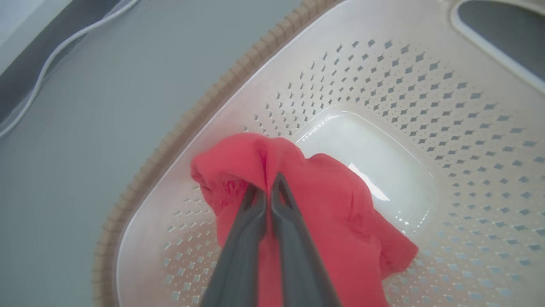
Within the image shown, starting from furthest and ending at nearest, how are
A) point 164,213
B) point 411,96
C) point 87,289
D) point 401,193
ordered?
point 87,289, point 401,193, point 411,96, point 164,213

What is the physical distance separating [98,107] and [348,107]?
0.373 metres

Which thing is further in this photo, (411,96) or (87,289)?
(87,289)

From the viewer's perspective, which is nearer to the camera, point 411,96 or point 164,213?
point 164,213

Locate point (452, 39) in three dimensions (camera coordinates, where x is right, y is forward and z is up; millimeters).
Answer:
(111, 123, 68)

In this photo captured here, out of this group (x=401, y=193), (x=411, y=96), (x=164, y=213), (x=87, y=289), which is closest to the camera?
(x=164, y=213)

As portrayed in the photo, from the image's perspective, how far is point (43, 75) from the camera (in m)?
0.334

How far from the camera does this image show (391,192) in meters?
0.239

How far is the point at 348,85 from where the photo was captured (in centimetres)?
19.3

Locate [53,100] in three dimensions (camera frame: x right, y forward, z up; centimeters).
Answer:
(-37.1, 33.7, 8.2)

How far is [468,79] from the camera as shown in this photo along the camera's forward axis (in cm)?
13.3

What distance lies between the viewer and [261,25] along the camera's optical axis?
31.3 cm

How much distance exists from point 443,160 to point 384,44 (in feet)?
0.421

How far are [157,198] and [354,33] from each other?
174mm

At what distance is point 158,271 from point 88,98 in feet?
1.069

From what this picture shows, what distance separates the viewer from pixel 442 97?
0.156 metres

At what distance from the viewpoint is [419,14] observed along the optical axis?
12.3 cm

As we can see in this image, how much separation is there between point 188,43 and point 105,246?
30.5 centimetres

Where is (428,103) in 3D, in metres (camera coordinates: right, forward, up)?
(0.128, 0.168, 0.037)

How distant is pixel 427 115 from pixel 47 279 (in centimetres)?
52.5

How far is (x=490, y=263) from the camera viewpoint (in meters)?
0.157

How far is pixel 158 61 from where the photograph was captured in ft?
1.067

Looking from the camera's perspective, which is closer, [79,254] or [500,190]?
[500,190]
